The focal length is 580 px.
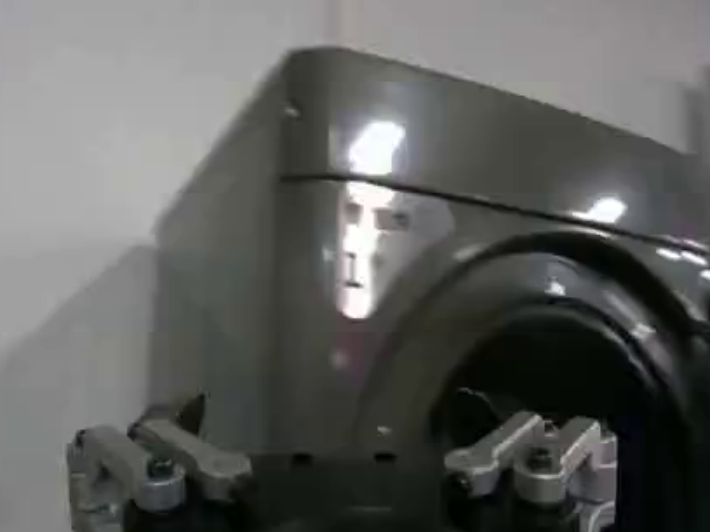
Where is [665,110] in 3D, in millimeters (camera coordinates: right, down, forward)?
(1213, -612, 2353)

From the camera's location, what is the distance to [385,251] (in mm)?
562

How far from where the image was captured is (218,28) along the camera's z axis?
4.733 feet

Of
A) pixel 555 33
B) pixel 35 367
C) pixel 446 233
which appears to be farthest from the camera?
pixel 555 33

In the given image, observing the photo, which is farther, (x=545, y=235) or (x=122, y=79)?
(x=122, y=79)

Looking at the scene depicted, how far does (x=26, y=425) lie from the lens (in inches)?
41.84

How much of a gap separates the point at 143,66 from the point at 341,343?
1.08 meters

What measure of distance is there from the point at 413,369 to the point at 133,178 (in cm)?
95.4

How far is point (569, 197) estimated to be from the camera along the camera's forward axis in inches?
27.08

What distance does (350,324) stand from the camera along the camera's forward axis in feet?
1.74

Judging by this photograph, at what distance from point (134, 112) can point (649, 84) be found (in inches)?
78.11

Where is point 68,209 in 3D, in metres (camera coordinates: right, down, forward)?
(-0.613, -0.121, 1.180)

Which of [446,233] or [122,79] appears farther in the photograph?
[122,79]

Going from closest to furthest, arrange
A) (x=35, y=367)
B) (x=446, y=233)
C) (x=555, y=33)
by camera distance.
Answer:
(x=446, y=233) < (x=35, y=367) < (x=555, y=33)

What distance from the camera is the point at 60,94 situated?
1216mm

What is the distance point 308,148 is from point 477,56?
149.4 cm

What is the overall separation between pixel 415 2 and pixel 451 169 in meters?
1.38

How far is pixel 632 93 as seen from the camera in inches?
89.04

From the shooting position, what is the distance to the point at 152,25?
1.36 meters

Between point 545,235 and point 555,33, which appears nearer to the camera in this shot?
point 545,235

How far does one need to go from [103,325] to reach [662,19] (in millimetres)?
2485

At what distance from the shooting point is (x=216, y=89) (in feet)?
4.62

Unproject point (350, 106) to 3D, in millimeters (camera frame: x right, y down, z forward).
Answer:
(-6, -159, 575)
